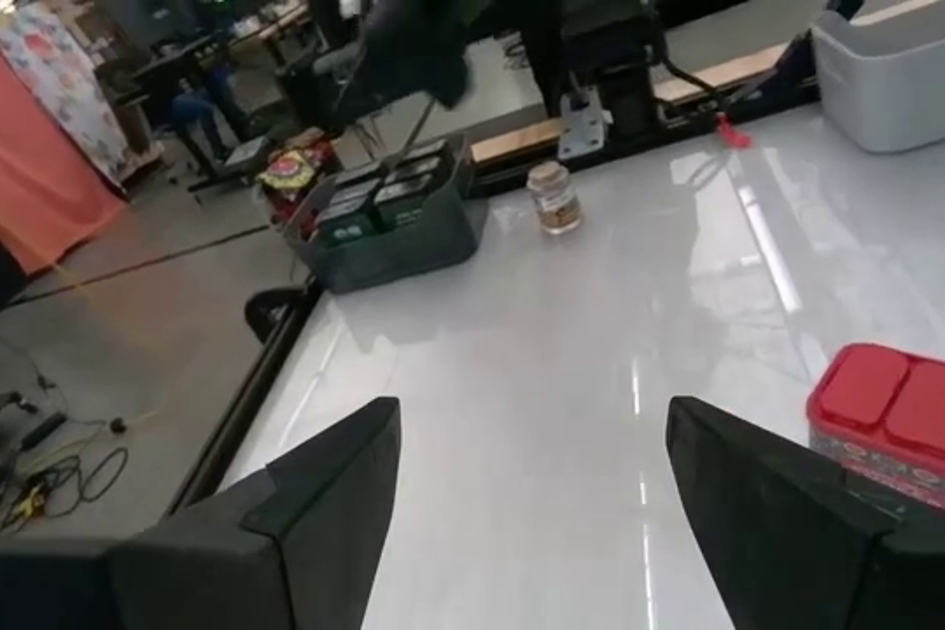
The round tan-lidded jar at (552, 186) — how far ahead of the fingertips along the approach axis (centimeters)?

Approximately 43.4 centimetres.

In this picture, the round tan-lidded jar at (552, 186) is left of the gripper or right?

Right.

